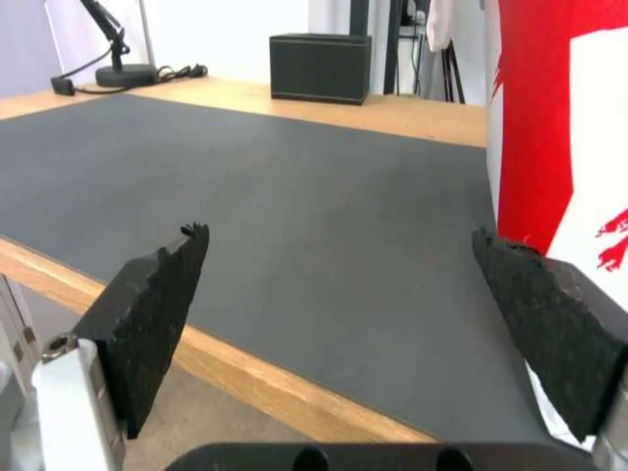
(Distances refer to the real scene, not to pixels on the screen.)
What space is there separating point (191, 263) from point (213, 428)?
115.2 centimetres

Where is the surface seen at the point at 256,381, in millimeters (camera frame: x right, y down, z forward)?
(-37, 66, 194)

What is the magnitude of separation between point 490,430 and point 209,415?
115.7cm

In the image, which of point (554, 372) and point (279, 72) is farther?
point (279, 72)

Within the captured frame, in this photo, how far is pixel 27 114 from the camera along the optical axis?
590 mm

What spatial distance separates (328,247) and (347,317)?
0.236 ft

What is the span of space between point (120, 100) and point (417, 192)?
647 millimetres

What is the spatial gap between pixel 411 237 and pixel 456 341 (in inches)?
4.04

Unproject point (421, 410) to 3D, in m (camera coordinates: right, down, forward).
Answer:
(0.056, 0.070, 0.173)

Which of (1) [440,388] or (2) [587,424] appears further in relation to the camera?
(1) [440,388]

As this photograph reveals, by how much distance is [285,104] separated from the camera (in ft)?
2.198

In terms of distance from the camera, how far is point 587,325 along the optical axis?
78 millimetres

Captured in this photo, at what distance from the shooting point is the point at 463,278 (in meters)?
0.254

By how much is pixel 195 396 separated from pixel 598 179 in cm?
128.8

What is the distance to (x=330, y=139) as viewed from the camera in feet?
1.641

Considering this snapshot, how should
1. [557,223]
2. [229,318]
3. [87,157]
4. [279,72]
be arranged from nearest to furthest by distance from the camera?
1. [557,223]
2. [229,318]
3. [87,157]
4. [279,72]

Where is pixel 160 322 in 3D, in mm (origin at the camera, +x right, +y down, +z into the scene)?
(-45, 18, 92)

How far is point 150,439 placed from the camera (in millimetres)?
1074

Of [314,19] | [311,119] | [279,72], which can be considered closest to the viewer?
[311,119]

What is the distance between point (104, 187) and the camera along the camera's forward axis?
0.372 m

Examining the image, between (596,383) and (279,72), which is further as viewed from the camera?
(279,72)

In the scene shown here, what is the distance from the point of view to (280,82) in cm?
68.9

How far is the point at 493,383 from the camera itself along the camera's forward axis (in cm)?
18.5
